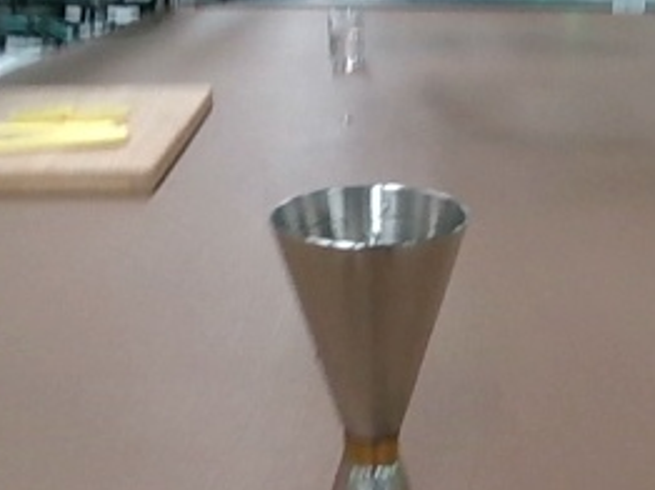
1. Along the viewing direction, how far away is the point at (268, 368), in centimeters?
41.6 cm, roughly.
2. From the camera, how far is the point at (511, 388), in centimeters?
The point at (511, 388) sits about 39.4 cm away.
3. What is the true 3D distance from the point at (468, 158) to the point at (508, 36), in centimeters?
I get 78.6 cm.
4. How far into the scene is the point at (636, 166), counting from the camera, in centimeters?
About 73.5 cm.
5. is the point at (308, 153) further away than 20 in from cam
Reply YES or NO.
YES
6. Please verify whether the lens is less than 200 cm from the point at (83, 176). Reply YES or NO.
YES
